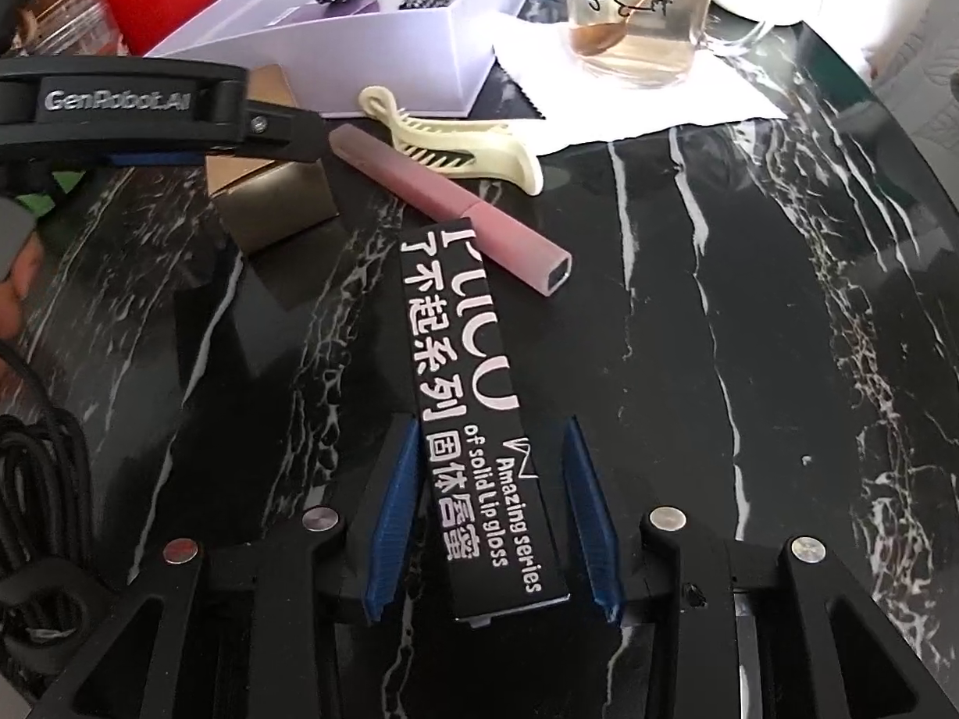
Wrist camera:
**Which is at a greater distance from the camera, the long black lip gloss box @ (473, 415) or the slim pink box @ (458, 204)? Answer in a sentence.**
In terms of distance to the camera, between the long black lip gloss box @ (473, 415) and the slim pink box @ (458, 204) the larger belongs to the slim pink box.

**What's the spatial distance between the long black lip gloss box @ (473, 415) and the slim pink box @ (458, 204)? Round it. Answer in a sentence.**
The long black lip gloss box @ (473, 415) and the slim pink box @ (458, 204) sit about 0.08 metres from each other.

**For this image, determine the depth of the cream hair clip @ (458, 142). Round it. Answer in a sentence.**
Looking through the camera, the cream hair clip @ (458, 142) is about 0.18 metres away.

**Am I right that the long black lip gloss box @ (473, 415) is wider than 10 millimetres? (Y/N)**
Y

